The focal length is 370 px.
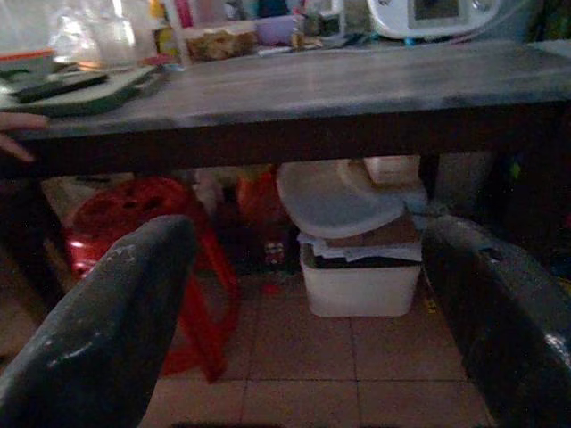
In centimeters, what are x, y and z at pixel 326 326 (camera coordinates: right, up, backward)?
(9.9, -31.8, -101.8)

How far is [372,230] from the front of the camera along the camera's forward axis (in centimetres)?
94.9

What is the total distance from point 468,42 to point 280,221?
65.9cm

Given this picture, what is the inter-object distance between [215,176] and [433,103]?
793 mm

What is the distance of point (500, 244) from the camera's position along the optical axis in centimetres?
7.8

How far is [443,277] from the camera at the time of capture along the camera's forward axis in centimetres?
9.0

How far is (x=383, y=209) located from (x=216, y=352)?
0.55 metres

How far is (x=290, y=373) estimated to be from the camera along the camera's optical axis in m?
0.92

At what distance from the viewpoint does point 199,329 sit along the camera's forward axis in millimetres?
836

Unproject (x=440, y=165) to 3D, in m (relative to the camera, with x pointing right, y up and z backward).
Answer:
(0.470, 0.148, -1.149)

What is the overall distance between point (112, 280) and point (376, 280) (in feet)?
3.02

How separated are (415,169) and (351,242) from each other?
0.31m

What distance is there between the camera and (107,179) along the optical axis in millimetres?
1154

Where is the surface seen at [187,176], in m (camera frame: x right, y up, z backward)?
(-0.319, 0.114, -1.139)

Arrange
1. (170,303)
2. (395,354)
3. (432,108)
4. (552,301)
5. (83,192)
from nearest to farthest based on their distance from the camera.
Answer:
(552,301), (170,303), (432,108), (395,354), (83,192)

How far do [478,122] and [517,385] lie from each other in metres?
0.50

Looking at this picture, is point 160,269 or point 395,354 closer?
point 160,269

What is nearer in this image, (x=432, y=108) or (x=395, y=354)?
(x=432, y=108)

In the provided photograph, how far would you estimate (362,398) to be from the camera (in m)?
0.86

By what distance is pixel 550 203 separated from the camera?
0.57m

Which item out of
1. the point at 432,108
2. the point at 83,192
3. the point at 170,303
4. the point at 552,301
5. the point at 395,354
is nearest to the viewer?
the point at 552,301

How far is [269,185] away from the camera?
111.7 cm

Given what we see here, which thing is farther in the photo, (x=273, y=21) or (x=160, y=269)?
(x=273, y=21)
